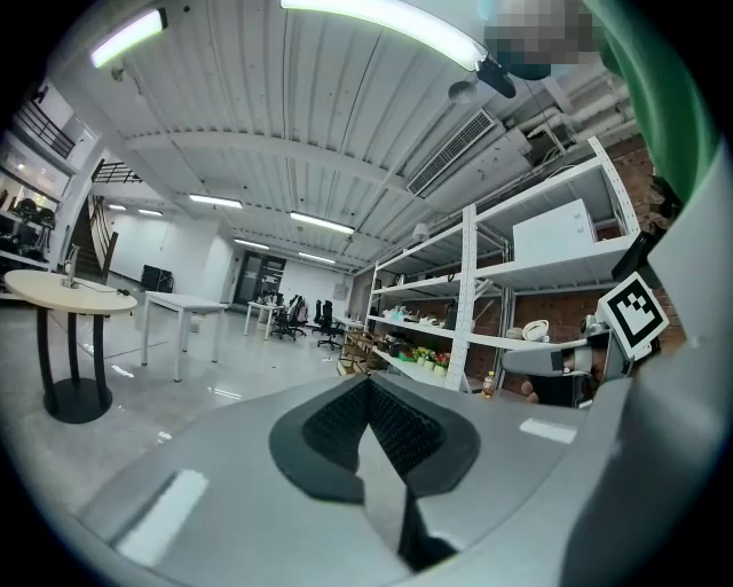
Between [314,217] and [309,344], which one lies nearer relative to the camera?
[314,217]

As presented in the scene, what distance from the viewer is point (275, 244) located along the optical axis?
4.935m

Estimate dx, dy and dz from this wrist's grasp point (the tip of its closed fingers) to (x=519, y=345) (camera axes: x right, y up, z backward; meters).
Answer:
(0.743, -0.220, -0.551)

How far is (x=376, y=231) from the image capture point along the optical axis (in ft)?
12.646

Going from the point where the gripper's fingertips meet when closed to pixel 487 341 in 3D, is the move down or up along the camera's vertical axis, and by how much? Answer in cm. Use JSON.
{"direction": "down", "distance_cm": 23.9}

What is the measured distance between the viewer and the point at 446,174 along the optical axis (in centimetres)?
158.5

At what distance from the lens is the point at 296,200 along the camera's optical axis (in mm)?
3012

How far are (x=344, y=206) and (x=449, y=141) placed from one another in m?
2.216

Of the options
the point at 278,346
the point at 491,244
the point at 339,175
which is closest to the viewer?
the point at 491,244

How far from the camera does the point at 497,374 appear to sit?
1.165 meters

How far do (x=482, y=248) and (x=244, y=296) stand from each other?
635.7cm

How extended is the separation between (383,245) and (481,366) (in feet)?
11.473

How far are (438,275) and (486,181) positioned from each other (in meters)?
1.342

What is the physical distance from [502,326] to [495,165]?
148.8cm

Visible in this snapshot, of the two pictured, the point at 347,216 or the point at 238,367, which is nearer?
the point at 238,367

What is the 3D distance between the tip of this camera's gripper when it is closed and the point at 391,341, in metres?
2.555

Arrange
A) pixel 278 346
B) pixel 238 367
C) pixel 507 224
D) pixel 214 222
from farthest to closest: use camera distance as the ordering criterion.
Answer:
pixel 214 222 → pixel 278 346 → pixel 238 367 → pixel 507 224

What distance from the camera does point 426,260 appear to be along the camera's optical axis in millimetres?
2211

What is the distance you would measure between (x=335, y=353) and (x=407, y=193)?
3479mm

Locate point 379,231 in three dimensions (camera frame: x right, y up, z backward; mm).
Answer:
(303, 1360, -3823)

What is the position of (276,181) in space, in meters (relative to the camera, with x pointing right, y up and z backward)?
(-1.551, 1.876, -2.491)

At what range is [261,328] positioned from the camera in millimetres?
4264

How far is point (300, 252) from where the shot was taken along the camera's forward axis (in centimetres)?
515.2

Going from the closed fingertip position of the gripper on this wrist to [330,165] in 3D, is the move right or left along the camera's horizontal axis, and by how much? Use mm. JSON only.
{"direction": "left", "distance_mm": 445}

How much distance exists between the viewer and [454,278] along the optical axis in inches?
47.28

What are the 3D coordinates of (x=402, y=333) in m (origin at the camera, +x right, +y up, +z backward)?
(0.584, -0.695, -2.709)
